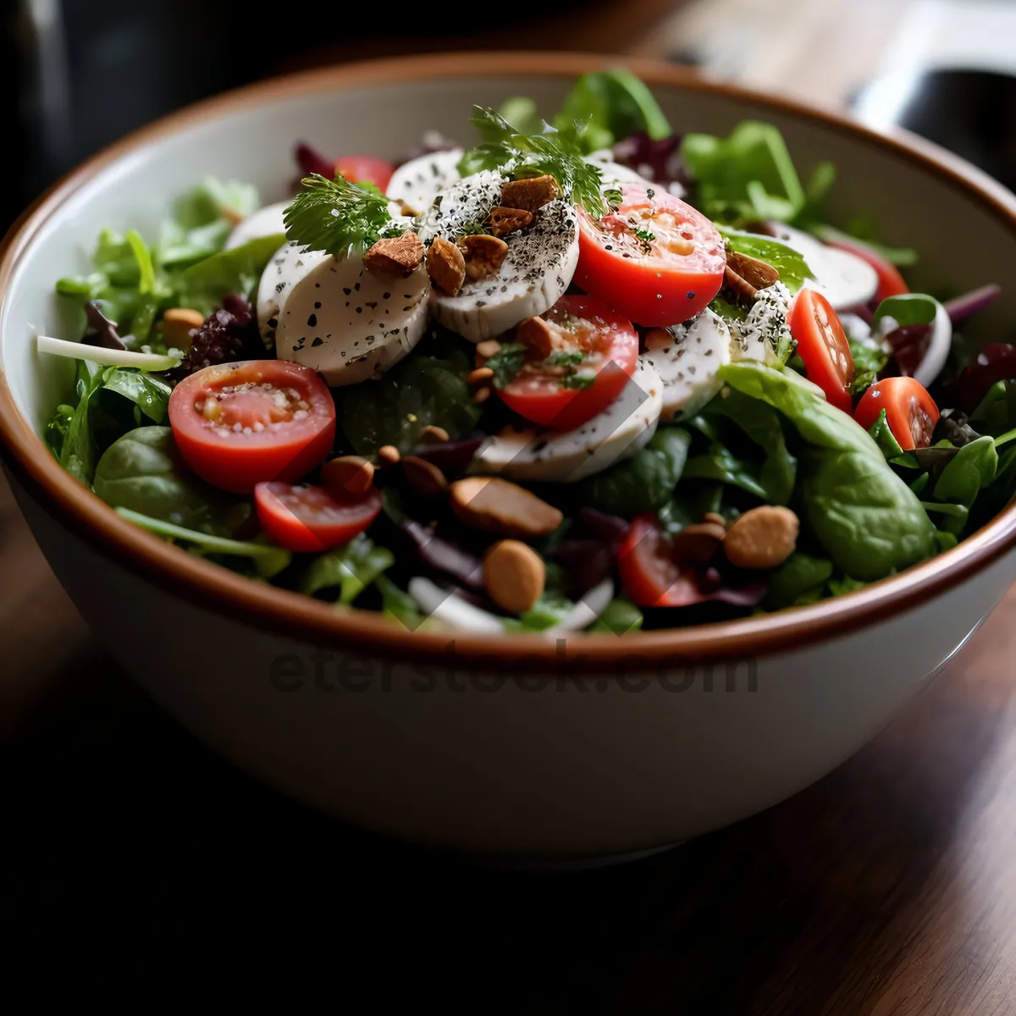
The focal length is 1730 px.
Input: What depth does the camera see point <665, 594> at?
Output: I'd estimate 32.7 centimetres.
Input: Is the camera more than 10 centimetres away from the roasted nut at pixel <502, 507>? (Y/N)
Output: Y
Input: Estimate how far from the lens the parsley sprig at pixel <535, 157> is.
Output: Around 37.0 centimetres.
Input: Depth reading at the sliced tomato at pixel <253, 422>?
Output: About 34.0 centimetres.
